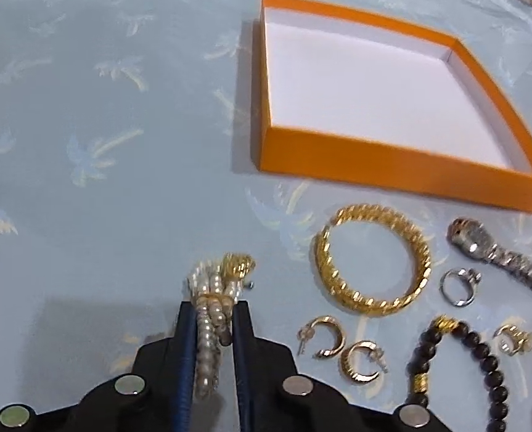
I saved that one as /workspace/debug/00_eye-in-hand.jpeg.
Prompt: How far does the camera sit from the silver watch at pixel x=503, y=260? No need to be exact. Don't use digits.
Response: one hundred eighty-nine millimetres

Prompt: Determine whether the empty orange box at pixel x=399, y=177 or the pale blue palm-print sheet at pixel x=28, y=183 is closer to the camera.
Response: the pale blue palm-print sheet

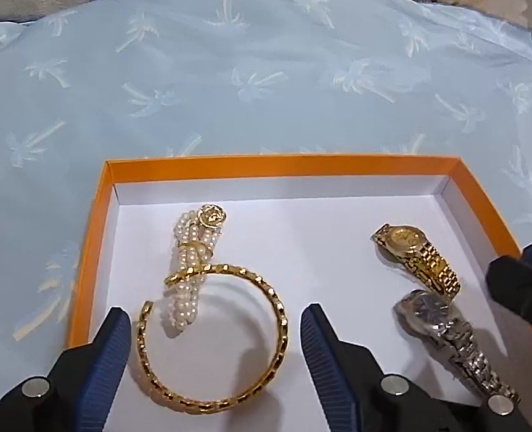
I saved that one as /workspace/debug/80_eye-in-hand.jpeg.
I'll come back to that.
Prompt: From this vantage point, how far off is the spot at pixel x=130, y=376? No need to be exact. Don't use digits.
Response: one hundred thirty-six millimetres

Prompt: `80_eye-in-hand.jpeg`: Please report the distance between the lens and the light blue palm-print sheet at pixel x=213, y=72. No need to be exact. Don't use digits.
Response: two hundred ninety-one millimetres

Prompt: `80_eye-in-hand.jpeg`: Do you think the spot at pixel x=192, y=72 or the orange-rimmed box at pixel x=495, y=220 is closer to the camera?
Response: the orange-rimmed box at pixel x=495, y=220

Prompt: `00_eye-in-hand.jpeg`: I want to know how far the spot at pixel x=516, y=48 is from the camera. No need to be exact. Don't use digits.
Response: four hundred millimetres

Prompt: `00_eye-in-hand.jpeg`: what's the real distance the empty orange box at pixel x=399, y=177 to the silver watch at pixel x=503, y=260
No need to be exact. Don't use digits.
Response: eighty-one millimetres

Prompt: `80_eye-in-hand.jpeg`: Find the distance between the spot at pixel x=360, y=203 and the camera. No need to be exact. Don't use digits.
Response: two hundred seventeen millimetres

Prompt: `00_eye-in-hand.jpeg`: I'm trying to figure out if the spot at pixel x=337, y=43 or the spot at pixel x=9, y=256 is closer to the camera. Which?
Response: the spot at pixel x=9, y=256

